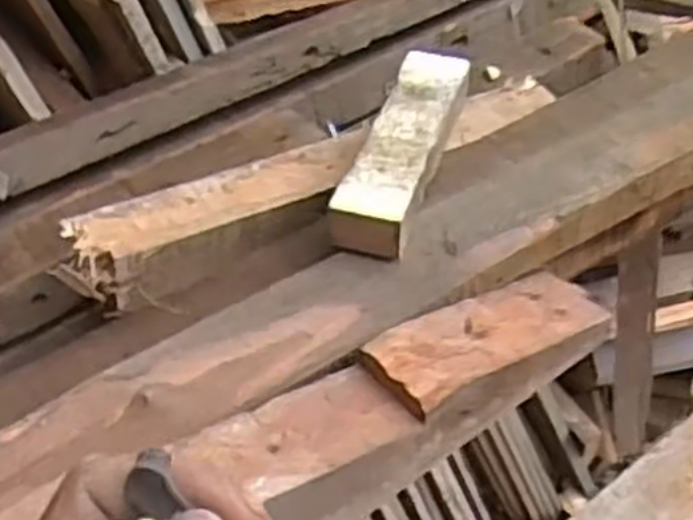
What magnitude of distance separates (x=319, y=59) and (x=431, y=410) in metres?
0.310

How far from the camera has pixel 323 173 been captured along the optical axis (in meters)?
0.650

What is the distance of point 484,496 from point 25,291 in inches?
32.95

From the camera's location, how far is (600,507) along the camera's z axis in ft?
1.394

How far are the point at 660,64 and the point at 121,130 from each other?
39.9 centimetres

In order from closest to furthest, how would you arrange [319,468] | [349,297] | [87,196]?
[319,468] → [349,297] → [87,196]

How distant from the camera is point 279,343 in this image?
0.583 meters

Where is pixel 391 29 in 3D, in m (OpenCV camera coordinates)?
(0.035, -0.176, 0.760)

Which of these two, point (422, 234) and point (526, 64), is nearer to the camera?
point (422, 234)

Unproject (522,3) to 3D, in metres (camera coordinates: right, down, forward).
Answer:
(0.145, -0.212, 0.816)

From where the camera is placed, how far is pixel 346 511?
0.547 metres

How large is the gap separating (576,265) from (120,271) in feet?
0.996

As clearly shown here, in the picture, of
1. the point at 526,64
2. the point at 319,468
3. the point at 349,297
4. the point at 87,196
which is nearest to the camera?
the point at 319,468

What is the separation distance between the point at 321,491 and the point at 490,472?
0.833 meters

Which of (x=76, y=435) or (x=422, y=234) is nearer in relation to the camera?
(x=76, y=435)

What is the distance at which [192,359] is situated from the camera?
0.570 meters

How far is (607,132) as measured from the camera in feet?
2.244

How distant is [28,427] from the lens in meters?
0.542

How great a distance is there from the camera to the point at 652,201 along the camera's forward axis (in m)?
0.673

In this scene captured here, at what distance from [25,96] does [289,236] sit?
212 mm

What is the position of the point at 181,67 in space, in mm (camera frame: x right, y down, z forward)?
(-120, -141, 730)

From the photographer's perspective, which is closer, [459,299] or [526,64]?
[459,299]

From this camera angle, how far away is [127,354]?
1.932ft
